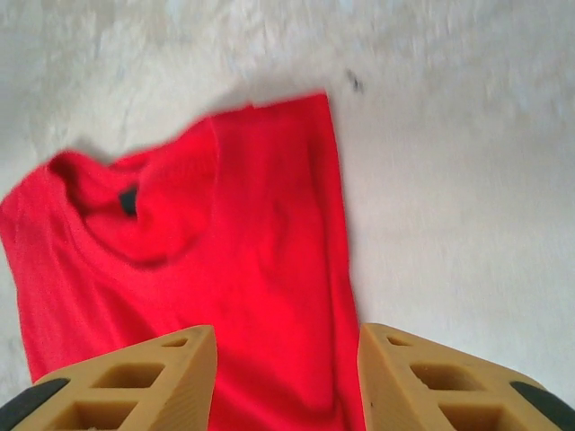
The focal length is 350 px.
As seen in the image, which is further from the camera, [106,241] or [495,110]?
[106,241]

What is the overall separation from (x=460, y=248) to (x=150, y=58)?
0.655ft

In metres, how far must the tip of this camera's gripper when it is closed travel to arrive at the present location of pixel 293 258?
0.069

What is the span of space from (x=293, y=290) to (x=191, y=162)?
7.9 centimetres

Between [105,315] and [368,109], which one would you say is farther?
[105,315]

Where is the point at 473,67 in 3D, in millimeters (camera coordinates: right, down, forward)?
(74, -57, 138)

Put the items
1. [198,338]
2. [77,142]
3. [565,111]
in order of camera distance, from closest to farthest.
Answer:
[198,338], [565,111], [77,142]

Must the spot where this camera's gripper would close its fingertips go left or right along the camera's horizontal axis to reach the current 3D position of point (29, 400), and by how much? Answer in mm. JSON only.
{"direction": "left", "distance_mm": 44}

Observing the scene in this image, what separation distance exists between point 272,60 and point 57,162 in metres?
0.168

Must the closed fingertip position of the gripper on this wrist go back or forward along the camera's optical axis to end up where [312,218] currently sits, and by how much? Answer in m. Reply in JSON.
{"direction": "forward", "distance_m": 0.064}

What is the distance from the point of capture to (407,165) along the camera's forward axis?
0.500 feet

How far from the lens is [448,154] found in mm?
145

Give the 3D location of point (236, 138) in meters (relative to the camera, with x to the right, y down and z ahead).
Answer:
(-0.022, -0.033, 0.158)

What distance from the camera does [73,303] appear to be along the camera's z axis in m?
0.238

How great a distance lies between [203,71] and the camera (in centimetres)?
19.6

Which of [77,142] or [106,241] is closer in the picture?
[106,241]

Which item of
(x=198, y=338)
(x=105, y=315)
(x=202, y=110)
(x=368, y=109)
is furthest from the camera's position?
(x=105, y=315)

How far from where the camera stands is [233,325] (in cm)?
17.1

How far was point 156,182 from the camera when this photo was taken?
181 mm

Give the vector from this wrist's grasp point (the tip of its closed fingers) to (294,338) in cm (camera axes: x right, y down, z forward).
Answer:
(0.3, 2.5, 7.0)

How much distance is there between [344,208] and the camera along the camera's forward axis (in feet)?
0.547

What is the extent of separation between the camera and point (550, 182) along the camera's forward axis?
13.0 cm

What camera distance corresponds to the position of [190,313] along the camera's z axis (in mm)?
180

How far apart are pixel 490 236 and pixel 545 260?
2.0 centimetres

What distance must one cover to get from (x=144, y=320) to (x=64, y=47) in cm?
19.9

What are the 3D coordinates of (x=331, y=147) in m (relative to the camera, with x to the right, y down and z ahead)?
(0.021, -0.030, 0.159)

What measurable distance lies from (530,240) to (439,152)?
0.158 ft
